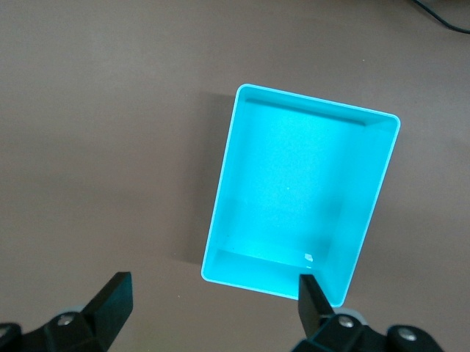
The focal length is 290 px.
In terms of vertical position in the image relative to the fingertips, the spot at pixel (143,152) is further up.
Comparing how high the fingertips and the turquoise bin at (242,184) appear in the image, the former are lower.
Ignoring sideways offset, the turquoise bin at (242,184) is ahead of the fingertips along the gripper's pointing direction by 379 mm.
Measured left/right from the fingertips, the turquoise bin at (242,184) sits 26 mm to the right.
